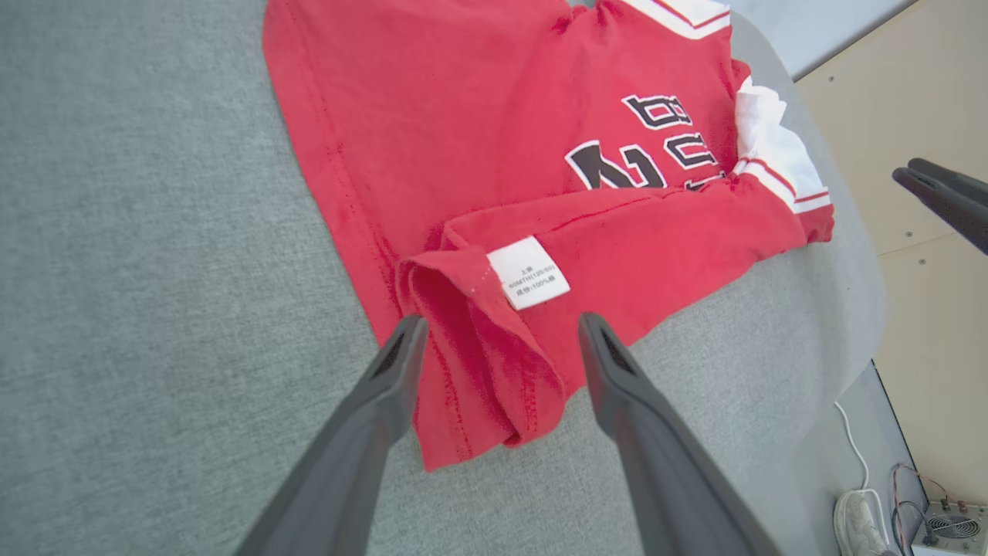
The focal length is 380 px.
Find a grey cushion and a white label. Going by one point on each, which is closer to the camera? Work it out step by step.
Grey cushion: pixel (187, 340), depth ≈ 11.8 cm
White label: pixel (529, 275), depth ≈ 15.6 cm
Comparison: 11.8 < 15.6
Closer: grey cushion
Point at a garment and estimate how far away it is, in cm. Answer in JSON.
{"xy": [502, 122], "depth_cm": 19.5}
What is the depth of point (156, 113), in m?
0.133
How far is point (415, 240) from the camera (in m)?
0.159
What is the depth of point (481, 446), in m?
0.148
